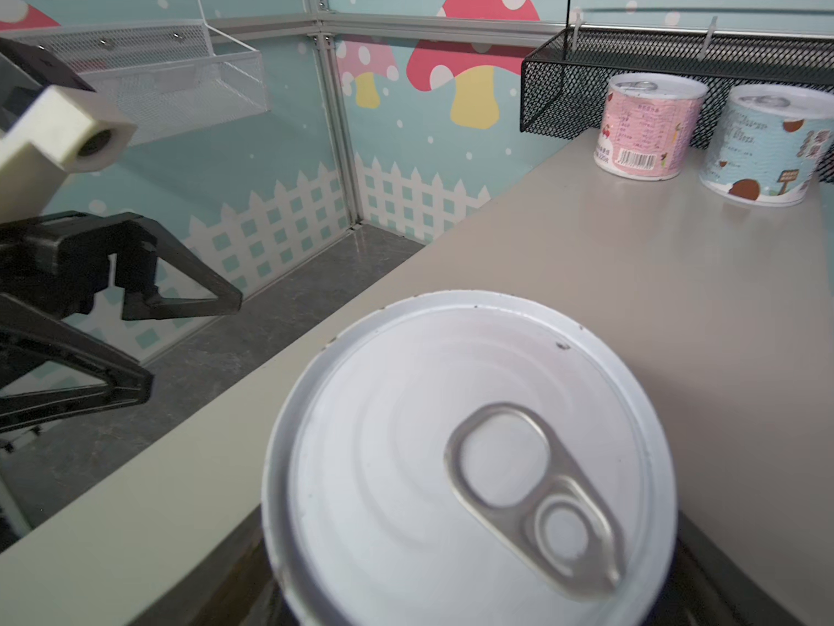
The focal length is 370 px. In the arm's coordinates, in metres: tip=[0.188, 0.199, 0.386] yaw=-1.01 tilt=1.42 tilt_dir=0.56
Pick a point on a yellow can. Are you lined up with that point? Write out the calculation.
Yellow can: at (462, 451)
Going straight down, the gripper lands at: (462, 492)
Error right in the picture ≈ 0.000 m
Error up in the picture ≈ -0.009 m (measured parallel to the ground, though from here the point appears above the landing spot)
Picture right, in the arm's axes = (cos(yaw), sin(yaw)) = (cos(-1.01), sin(-1.01)) = (0.532, -0.847)
Picture up, in the arm's axes = (-sin(yaw), cos(yaw)) = (0.847, 0.532)
Move = error right · picture right + error up · picture up = 0.000 · (0.532, -0.847) + (-0.009) · (0.847, 0.532) = (-0.008, -0.005) m
Target = tip + move = (0.188, 0.199) + (-0.008, -0.005) = (0.180, 0.194) m
Length of the move = √((-0.008)² + (-0.005)²) = 0.009 m
Lined up (within 0.02 m)? 0.009 < 0.02, so yes
